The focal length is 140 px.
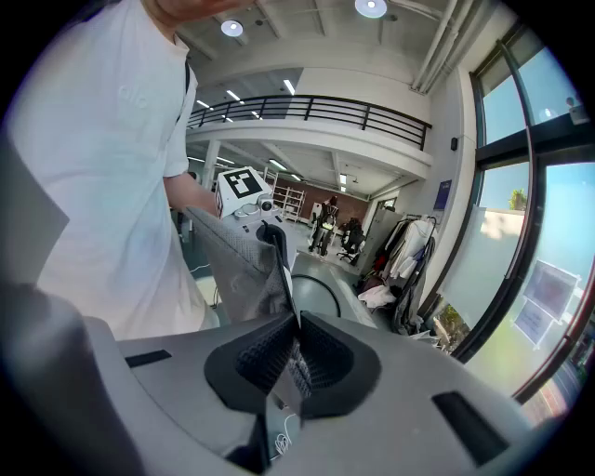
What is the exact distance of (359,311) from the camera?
1873 mm

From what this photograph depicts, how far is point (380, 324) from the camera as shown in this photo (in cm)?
164.9

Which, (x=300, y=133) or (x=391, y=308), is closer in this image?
(x=391, y=308)

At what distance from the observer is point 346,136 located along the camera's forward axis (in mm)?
2516

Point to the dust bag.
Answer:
(237, 260)

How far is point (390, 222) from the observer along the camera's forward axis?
3.00 m

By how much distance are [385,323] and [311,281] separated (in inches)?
54.27

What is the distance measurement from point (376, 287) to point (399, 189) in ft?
11.89

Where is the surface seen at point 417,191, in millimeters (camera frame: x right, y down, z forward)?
(2699, -1148, 2445)

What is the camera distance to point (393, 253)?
1.85 metres

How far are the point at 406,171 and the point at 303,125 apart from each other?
2560mm

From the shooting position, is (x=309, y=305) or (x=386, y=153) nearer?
(x=309, y=305)

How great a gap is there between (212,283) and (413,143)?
15.276ft

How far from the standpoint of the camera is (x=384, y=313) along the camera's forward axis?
1909 millimetres

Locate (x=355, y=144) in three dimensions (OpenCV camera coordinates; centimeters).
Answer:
(127.1, -212.5, 254.2)

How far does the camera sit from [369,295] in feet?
6.64

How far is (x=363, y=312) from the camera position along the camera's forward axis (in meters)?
1.87

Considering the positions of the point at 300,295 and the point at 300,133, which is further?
the point at 300,133
